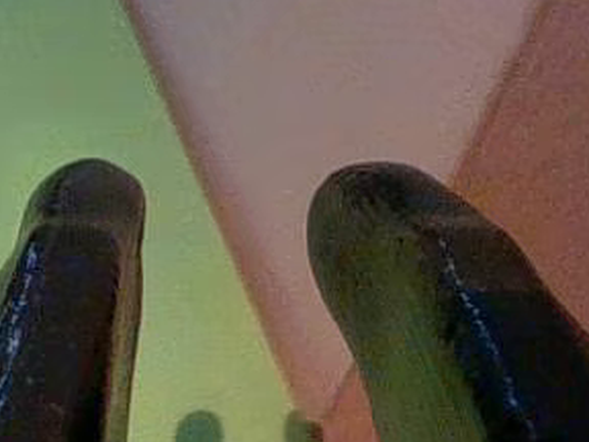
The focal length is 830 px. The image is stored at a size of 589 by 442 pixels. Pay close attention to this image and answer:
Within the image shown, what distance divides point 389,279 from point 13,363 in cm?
3.8

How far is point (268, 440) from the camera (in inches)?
10.26

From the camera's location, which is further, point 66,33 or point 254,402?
point 66,33

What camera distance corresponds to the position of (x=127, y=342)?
0.254ft

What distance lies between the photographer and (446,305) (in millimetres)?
72

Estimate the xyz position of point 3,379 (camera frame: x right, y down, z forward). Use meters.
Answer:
(-0.022, 0.012, 0.060)

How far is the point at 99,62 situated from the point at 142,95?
2.8 cm

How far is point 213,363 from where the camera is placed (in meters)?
0.273

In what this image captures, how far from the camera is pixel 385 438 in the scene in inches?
3.68

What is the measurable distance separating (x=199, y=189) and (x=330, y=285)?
21.9cm

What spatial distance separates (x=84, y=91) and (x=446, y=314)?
297mm

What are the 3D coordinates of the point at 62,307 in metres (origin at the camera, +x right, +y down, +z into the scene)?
(-0.019, 0.007, 0.067)

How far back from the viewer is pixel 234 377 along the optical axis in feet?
0.888

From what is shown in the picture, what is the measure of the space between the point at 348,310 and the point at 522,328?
3.3cm

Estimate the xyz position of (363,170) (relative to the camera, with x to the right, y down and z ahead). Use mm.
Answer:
(8, -6, 100)

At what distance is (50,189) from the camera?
0.313 feet

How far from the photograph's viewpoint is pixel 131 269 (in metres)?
0.082

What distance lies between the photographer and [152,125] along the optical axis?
0.338 meters
